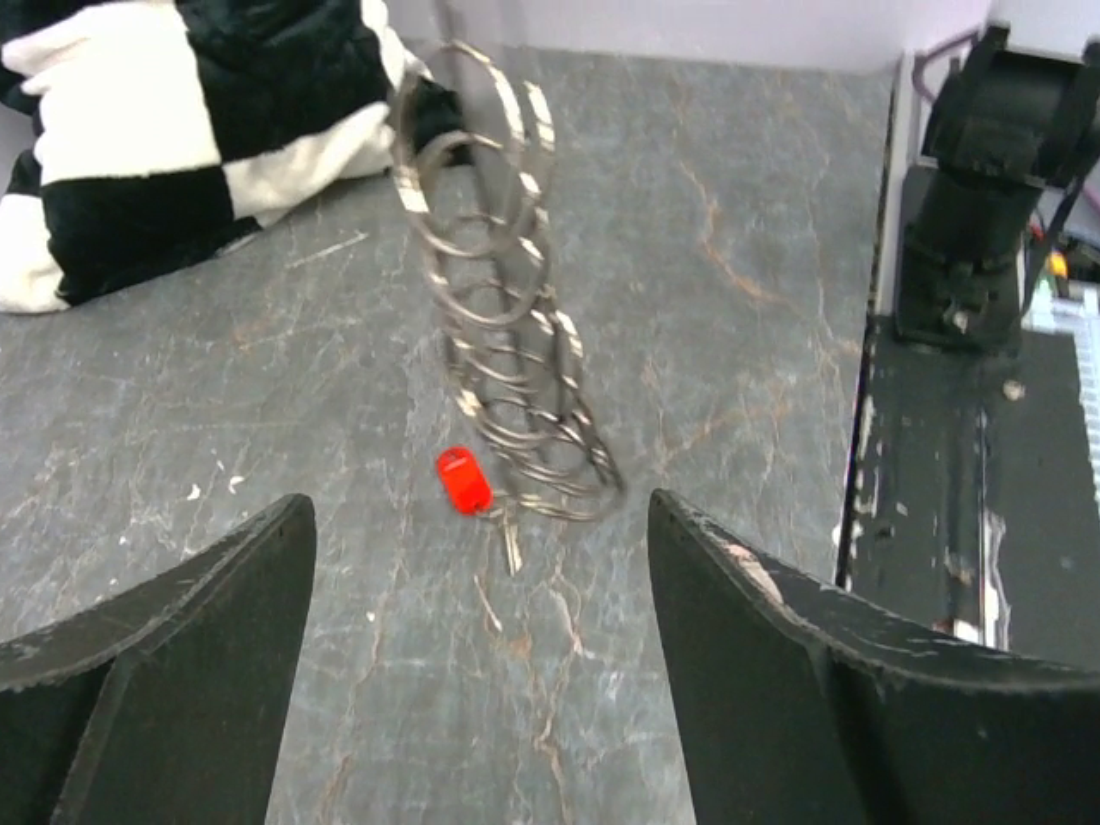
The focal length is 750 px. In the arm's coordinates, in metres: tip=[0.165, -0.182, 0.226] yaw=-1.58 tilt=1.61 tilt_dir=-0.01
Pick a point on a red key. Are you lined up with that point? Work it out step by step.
Red key: pixel (458, 468)
Where the gripper would land if it went straight down: (542, 800)
Error right in the image ≈ -0.039 m
Error up in the image ≈ 0.172 m
Image right, in the arm's axes = (cos(yaw), sin(yaw)) = (cos(-1.58), sin(-1.58)) = (-0.009, -1.000)
Image up, in the arm's axes = (-sin(yaw), cos(yaw)) = (1.000, -0.009)
Move = error right * image right + error up * image up = -0.039 * (-0.009, -1.000) + 0.172 * (1.000, -0.009) = (0.172, 0.037) m
New position = tip + move = (0.165, -0.182) + (0.172, 0.037) = (0.337, -0.145) m
Length of the move = sqrt(0.172^2 + 0.037^2) = 0.176 m
Lined up (within 0.02 m)? 0.176 >= 0.02, so no
